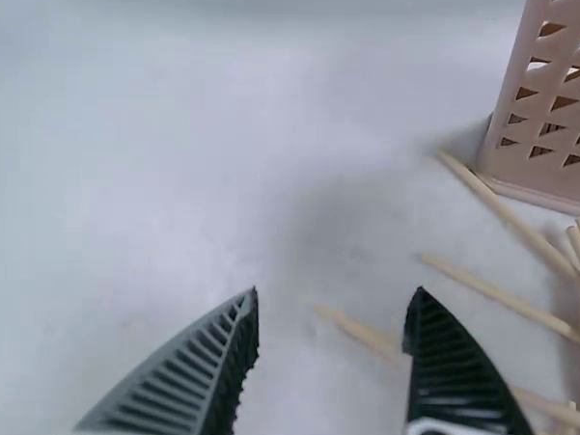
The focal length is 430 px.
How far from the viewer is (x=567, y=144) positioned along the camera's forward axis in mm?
202

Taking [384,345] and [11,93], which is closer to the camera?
[384,345]

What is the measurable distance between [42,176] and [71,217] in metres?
0.050

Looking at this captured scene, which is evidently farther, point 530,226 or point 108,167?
point 108,167

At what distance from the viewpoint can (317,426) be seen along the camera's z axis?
18.0cm

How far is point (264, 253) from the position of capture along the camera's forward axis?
9.22 inches

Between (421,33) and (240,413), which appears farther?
(421,33)

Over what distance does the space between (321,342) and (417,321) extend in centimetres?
9.6

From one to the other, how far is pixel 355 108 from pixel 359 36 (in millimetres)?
83

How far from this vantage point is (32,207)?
280mm

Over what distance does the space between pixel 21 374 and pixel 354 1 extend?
14.05 inches

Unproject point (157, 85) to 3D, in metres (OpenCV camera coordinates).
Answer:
(-0.103, -0.103, 0.339)

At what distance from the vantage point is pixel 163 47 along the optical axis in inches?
14.58

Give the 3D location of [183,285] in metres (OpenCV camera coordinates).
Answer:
(-0.056, 0.036, 0.229)

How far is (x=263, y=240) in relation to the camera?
23.9 centimetres

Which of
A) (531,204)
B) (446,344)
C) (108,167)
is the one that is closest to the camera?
(446,344)

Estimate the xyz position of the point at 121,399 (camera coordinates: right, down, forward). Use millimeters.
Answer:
(-33, 36, 86)

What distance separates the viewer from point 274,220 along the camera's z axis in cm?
24.6

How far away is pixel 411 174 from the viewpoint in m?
0.253

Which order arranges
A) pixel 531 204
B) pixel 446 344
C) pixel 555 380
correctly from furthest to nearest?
pixel 531 204 > pixel 555 380 > pixel 446 344

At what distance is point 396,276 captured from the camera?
216 mm

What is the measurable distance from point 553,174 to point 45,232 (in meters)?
0.285
